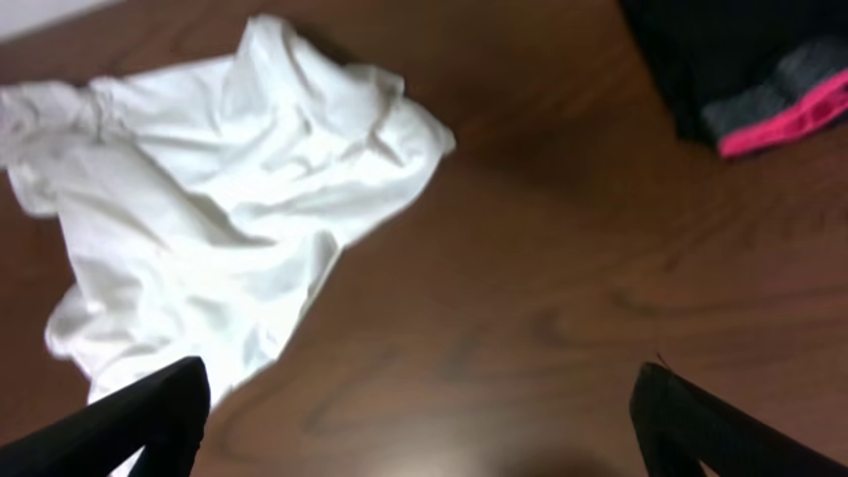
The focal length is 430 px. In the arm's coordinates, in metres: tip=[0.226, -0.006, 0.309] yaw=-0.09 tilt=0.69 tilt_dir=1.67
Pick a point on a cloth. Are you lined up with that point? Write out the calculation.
Cloth: at (213, 167)
Going straight down, the gripper lands at: (474, 356)
Error right in the picture ≈ -0.272 m
Error up in the picture ≈ 0.193 m
Picture right, in the arm's axes = (cos(yaw), sin(yaw)) = (cos(-0.09), sin(-0.09)) = (0.996, -0.090)
Picture up, in the arm's axes = (-sin(yaw), cos(yaw)) = (0.090, 0.996)
Move = error right × picture right + error up × picture up = -0.272 × (0.996, -0.090) + 0.193 × (0.090, 0.996) = (-0.254, 0.217) m
Goal = tip + move = (0.226, -0.006) + (-0.254, 0.217) = (-0.028, 0.211) m
Length of the move = √((-0.254)² + 0.217²) = 0.334 m
Lined up (within 0.02 m)? 0.334 ≥ 0.02, so no
